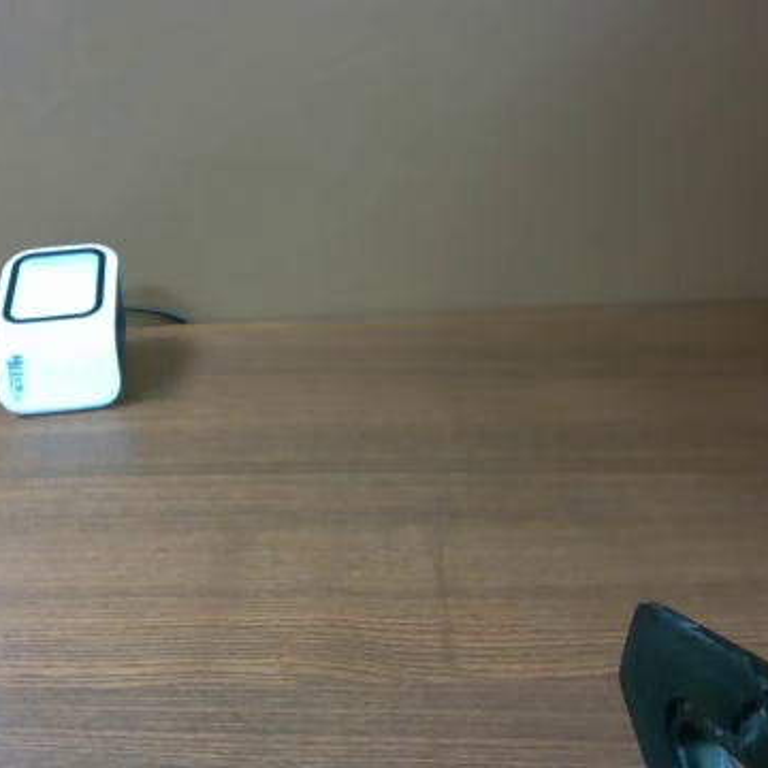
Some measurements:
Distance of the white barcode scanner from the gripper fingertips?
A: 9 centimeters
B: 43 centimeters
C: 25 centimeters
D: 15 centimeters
B
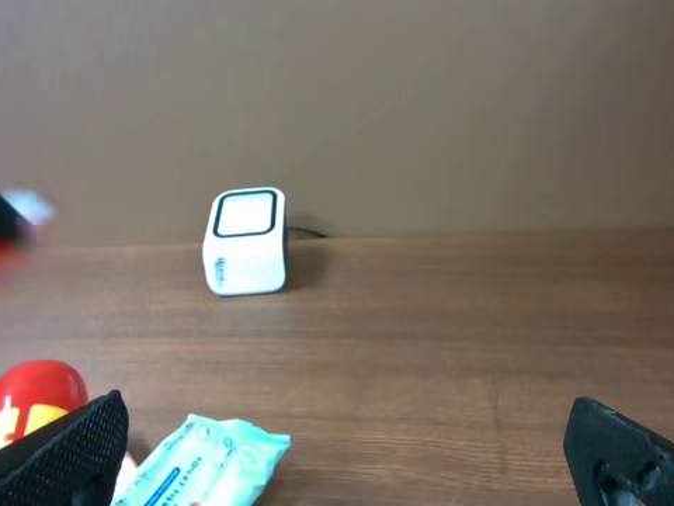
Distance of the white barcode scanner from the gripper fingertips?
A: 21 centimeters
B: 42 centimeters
B
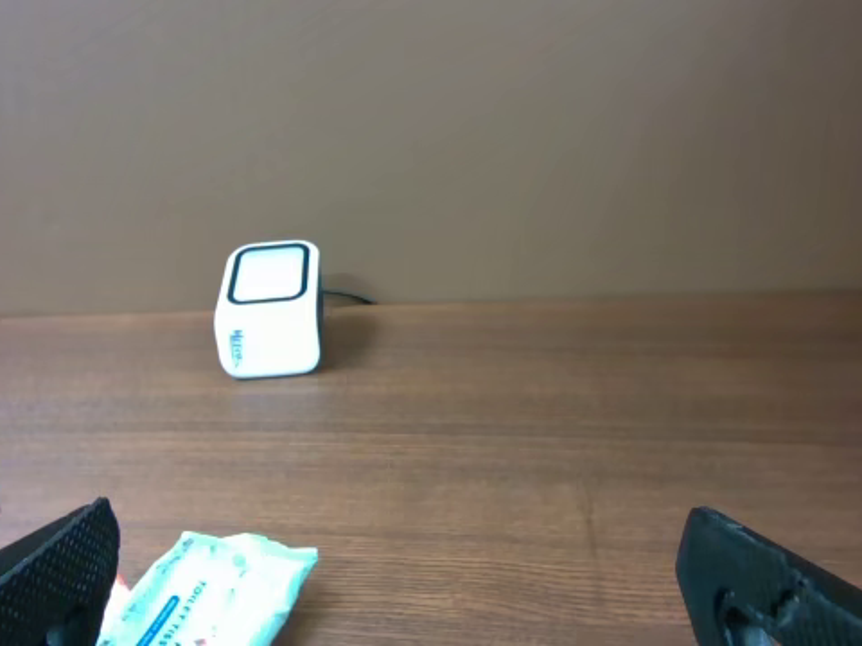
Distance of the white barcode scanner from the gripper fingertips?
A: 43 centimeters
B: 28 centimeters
A
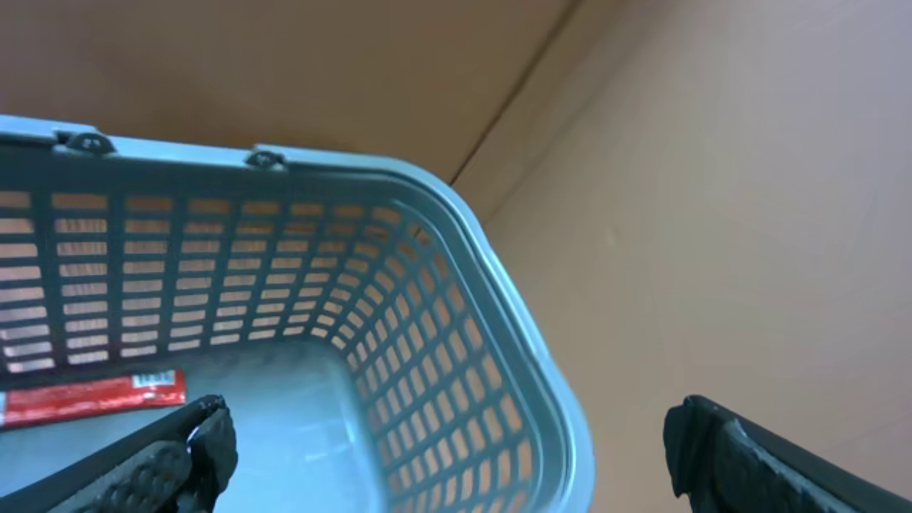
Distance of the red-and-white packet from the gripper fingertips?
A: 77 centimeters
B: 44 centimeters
B
